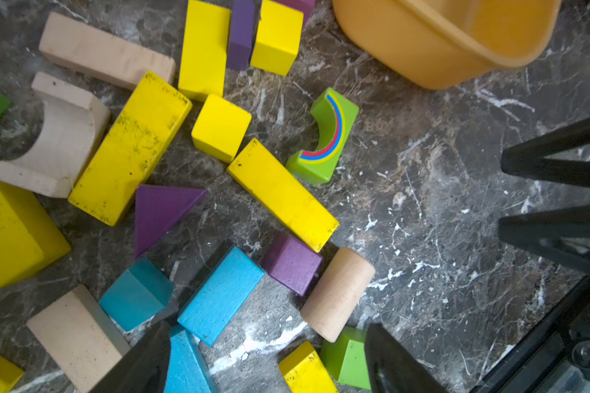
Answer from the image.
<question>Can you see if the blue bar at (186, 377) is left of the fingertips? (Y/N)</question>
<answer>Y.</answer>
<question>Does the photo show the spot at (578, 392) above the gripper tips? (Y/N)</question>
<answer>N.</answer>
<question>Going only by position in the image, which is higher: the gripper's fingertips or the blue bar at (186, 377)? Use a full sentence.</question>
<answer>The gripper's fingertips are higher in the image.</answer>
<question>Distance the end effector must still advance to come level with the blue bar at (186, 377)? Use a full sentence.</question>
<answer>The remaining forward travel before the fingers are even with the blue bar at (186, 377) is 3.1 centimeters.</answer>
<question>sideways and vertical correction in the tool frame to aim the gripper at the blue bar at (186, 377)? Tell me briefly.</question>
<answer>Go 5.3 centimeters to the left and 8.3 centimeters down.</answer>
